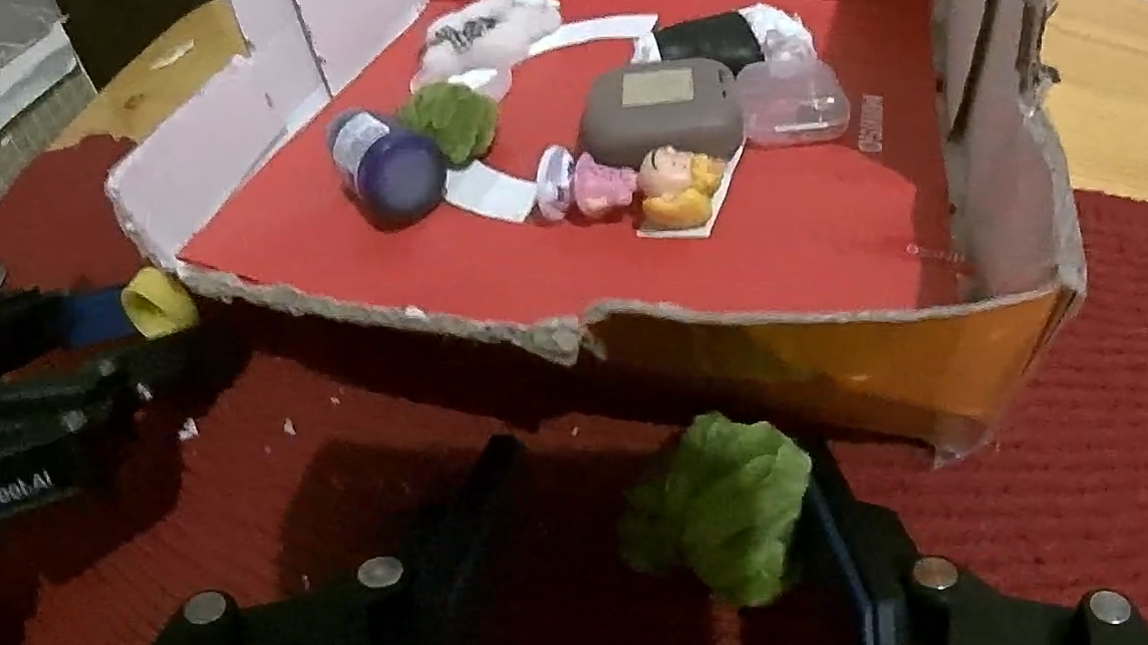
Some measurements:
Question: If a crop mistakenly cut the bottle at x=392, y=168 out of the photo, which half was removed, left or right?
Answer: left

Question: Is the cardboard box at x=883, y=281 closer to the left or right edge of the photo?
Answer: right

